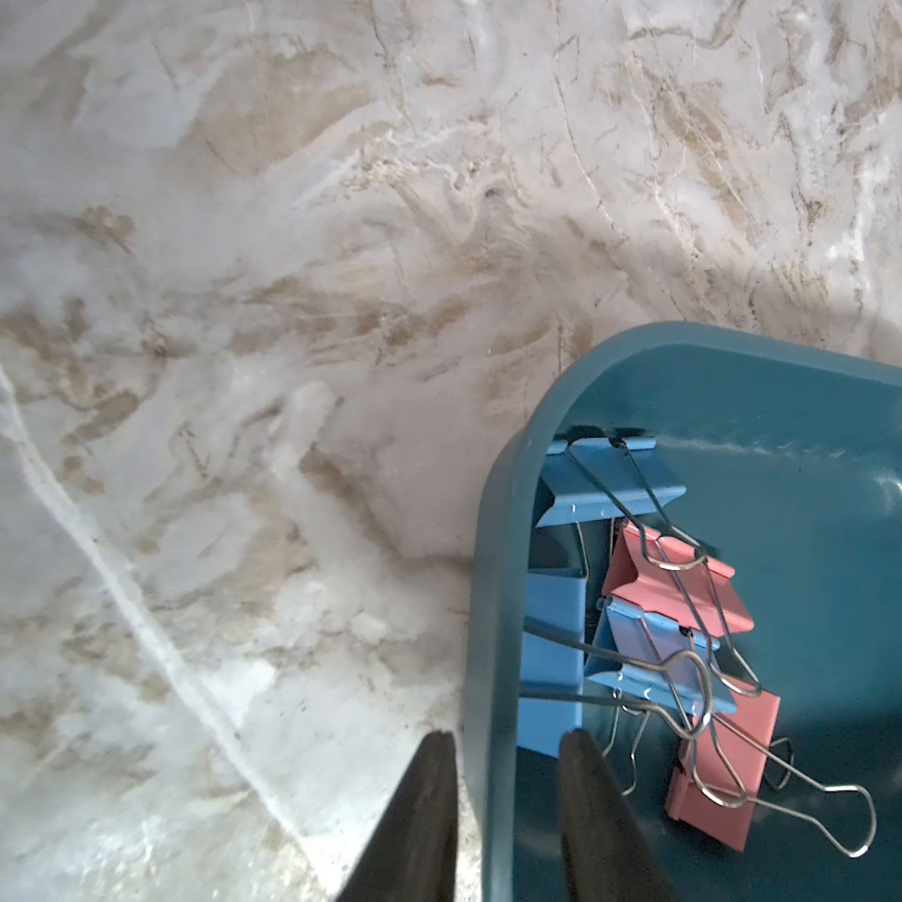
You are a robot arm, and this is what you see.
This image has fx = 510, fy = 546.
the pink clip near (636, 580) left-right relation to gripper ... right
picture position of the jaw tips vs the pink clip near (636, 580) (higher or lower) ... lower
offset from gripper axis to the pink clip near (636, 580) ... right: 41 millimeters, down: 21 millimeters
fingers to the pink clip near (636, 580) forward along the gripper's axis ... 72 millimeters
